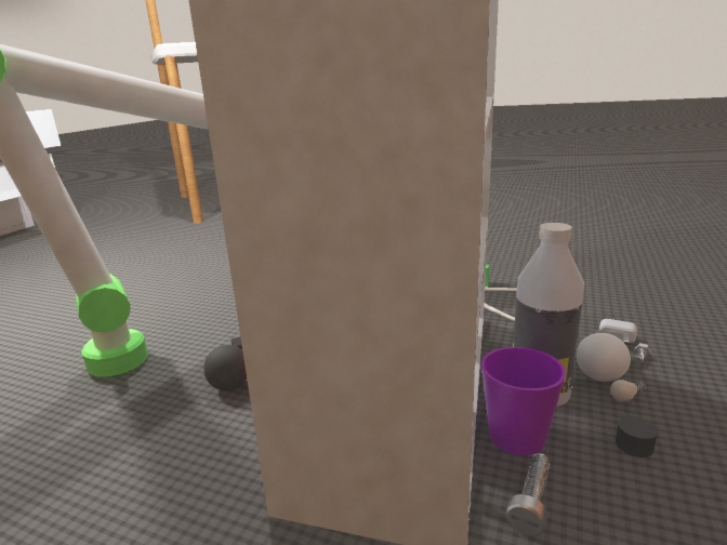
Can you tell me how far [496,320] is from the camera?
2.509 ft

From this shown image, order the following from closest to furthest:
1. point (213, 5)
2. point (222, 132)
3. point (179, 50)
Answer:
point (213, 5), point (222, 132), point (179, 50)

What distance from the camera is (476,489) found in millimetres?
462

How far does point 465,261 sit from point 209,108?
18.6 centimetres

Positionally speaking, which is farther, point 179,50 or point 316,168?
point 179,50

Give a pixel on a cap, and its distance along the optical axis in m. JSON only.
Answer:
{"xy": [636, 436], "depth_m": 0.488}

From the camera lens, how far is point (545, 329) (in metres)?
0.534

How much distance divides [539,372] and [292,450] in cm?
26.8

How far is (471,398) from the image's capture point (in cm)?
34.2

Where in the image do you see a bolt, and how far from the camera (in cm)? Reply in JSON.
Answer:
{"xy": [528, 503], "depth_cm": 40.8}

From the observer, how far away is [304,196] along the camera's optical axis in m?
0.317

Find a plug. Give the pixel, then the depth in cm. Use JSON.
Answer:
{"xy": [620, 328], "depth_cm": 68.6}

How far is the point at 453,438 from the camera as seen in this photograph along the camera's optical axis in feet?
1.175

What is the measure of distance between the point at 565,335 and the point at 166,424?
0.451 metres

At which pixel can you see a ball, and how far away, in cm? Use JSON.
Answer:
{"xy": [225, 368], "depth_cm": 58.9}

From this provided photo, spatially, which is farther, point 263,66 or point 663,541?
point 663,541

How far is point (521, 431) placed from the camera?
0.485 m

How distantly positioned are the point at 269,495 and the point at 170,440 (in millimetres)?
169

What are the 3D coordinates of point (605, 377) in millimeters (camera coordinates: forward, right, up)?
(590, 277, -121)

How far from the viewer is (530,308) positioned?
1.761ft

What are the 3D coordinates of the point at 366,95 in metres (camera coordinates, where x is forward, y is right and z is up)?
(0.285, 0.001, 0.101)
